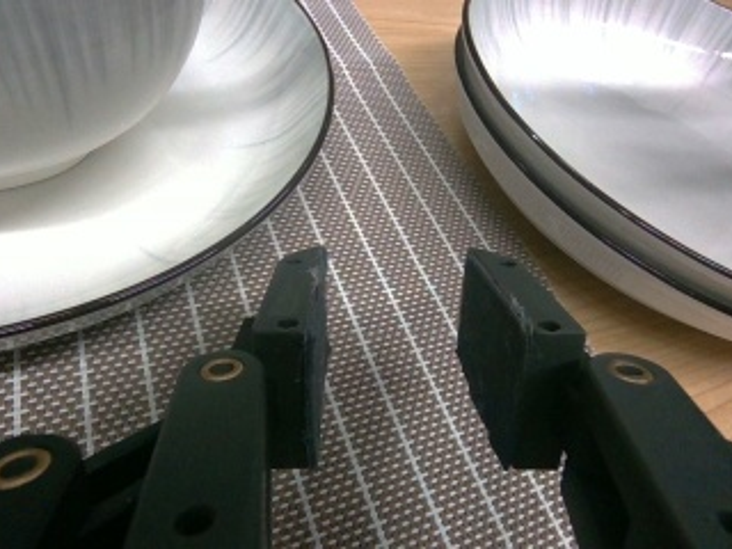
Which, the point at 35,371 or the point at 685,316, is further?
the point at 685,316

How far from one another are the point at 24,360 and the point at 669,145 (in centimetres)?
23.0

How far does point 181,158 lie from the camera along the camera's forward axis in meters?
0.140

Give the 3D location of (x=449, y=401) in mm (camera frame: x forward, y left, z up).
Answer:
(122, -20, -31)

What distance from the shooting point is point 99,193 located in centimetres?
12.6

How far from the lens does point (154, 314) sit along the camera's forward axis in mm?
117

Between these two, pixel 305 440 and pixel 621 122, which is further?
pixel 621 122

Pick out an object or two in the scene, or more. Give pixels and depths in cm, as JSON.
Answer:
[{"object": "mat", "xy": [403, 207], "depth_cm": 15.9}]

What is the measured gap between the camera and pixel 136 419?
102 millimetres

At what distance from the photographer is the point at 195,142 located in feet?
0.476

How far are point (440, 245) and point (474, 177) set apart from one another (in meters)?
0.038

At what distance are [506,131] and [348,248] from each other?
0.174 feet

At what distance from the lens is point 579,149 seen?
7.18 inches

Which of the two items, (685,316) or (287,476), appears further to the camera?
(685,316)

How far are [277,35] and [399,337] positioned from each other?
10.3cm

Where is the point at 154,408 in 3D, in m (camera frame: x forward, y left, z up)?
(0.105, 0.045, -0.029)

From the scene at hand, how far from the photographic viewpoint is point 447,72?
21.7cm

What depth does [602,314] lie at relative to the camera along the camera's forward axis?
15.0 cm
